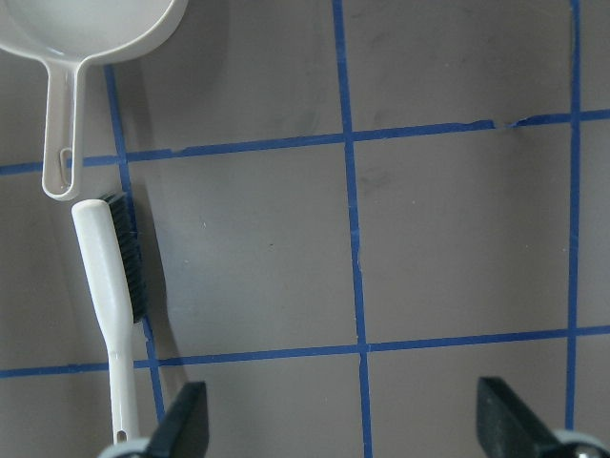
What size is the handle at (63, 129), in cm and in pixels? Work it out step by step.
Real span: about 12.7 cm
Edges: (61, 200), (66, 63)
Apparent span = sqrt((66 - 61)^2 + (200 - 63)^2) = 137 px
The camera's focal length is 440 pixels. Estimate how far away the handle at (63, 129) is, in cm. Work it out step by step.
Depth = focal length * real span / apparent span = 440 * 12.7 / 137 = 40.8 cm
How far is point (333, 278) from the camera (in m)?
0.49
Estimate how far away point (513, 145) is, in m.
0.46
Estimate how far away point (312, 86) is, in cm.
45.7
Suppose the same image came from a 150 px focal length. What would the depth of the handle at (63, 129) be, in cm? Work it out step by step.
Depth = focal length * real span / apparent span = 150 * 12.7 / 137 = 13.9 cm
